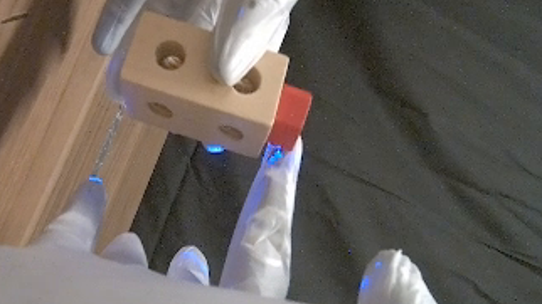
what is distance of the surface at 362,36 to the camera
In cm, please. 82.6cm
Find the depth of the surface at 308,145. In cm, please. 72.3cm
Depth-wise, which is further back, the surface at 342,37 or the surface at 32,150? The surface at 342,37
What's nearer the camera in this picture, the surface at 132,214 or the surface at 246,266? The surface at 246,266
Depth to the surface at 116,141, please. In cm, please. 39.3cm
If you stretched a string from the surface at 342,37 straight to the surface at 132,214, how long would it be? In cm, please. 52.3cm
